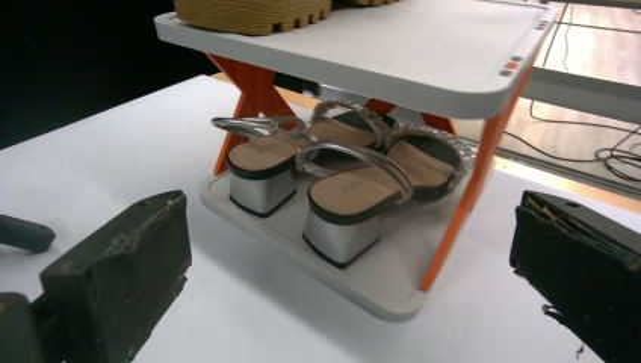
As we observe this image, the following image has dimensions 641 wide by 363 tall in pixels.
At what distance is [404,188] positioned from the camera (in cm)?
25.2

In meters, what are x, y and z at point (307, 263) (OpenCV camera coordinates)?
(-0.010, 0.067, 0.266)

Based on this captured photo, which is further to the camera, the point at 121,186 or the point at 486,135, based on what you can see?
the point at 121,186

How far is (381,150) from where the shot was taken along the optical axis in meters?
0.388

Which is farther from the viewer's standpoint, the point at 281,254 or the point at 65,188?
the point at 65,188

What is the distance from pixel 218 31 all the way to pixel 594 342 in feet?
0.736

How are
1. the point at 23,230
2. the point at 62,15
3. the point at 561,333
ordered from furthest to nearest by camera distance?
the point at 62,15
the point at 23,230
the point at 561,333

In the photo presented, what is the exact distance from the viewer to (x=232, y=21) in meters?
0.195

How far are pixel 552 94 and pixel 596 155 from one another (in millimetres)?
421

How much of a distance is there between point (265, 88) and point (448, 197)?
0.738 ft

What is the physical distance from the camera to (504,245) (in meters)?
0.294

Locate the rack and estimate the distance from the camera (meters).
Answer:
(422, 52), 0.177 meters

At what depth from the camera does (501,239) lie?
300 millimetres

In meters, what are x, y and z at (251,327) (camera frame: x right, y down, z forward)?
(-0.048, 0.104, 0.233)

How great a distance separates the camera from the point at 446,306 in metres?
0.247

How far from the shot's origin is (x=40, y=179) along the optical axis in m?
0.359

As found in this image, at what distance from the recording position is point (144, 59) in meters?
1.092

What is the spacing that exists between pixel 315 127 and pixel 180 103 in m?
0.239
